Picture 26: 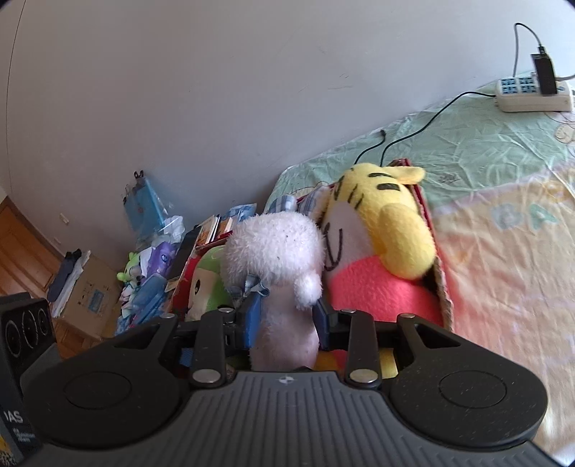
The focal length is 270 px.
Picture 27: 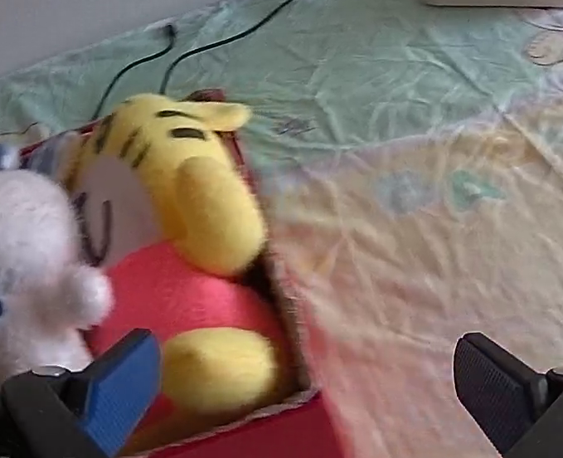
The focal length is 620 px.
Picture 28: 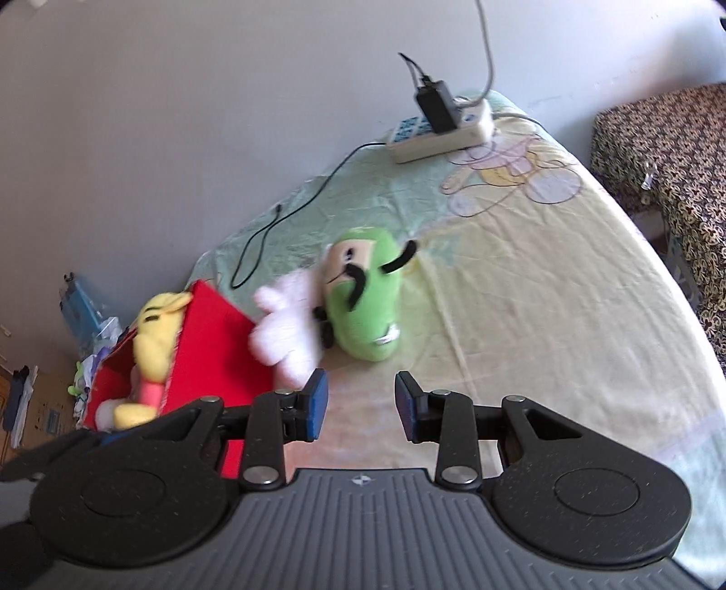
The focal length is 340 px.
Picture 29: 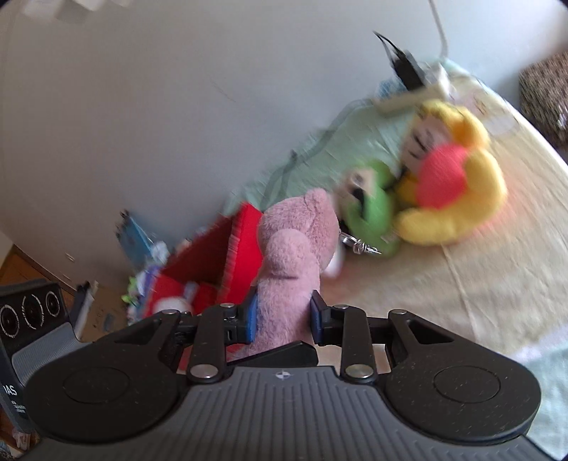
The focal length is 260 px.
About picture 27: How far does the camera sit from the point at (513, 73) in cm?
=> 47.8
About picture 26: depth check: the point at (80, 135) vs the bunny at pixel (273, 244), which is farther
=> point at (80, 135)
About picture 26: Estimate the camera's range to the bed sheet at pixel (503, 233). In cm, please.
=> 23.0
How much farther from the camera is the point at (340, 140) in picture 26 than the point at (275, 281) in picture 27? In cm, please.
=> 38.4
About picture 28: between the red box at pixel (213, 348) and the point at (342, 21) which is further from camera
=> point at (342, 21)
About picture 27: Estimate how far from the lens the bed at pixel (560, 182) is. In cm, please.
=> 39.2
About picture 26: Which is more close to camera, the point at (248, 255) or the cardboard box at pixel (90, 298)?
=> point at (248, 255)
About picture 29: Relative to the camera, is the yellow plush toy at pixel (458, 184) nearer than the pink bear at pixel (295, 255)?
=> No.
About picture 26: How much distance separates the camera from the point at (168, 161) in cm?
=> 77.3
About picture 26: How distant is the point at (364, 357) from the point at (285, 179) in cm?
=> 62.0
